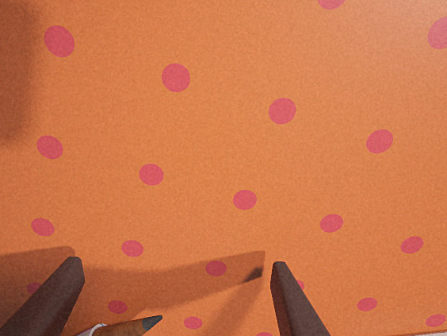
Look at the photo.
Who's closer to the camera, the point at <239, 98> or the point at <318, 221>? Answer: the point at <239, 98>
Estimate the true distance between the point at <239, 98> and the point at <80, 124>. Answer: ~4.8 cm
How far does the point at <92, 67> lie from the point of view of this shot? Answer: ~8.6 cm
